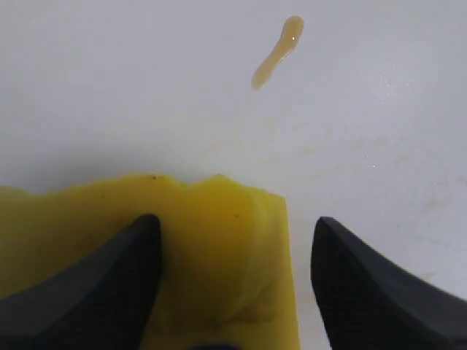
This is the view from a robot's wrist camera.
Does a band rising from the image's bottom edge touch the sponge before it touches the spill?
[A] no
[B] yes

[B]

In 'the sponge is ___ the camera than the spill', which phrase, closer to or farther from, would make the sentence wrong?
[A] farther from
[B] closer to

[A]

